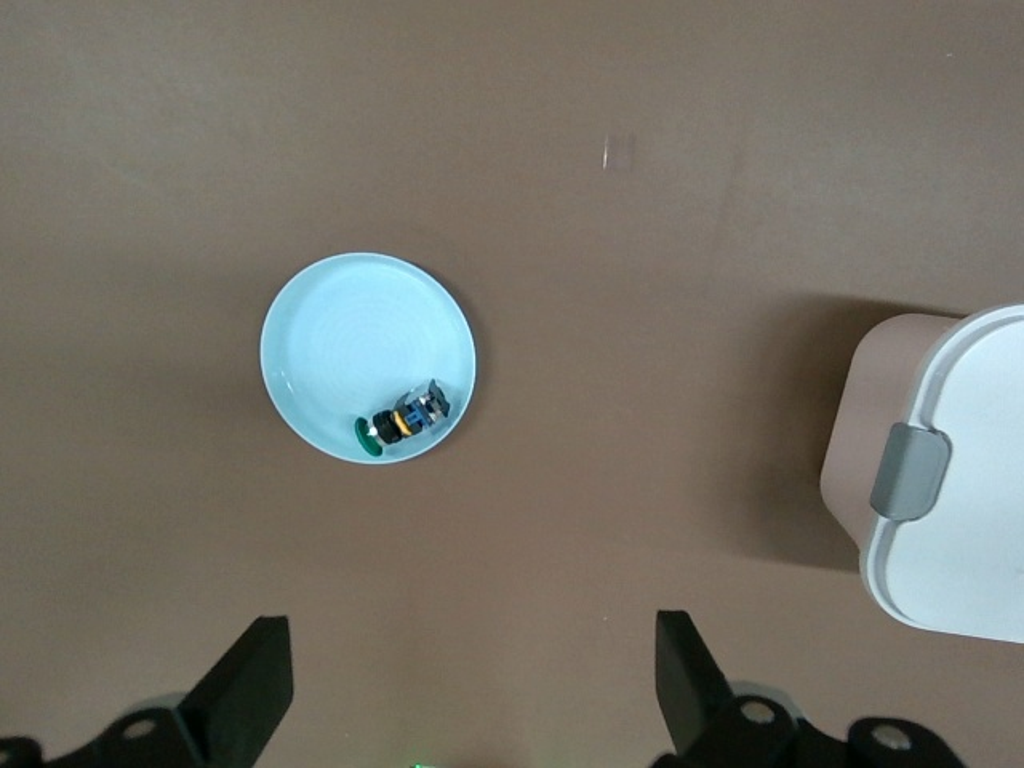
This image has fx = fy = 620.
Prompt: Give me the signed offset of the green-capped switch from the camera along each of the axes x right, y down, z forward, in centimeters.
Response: [-9.5, 2.6, 52.4]

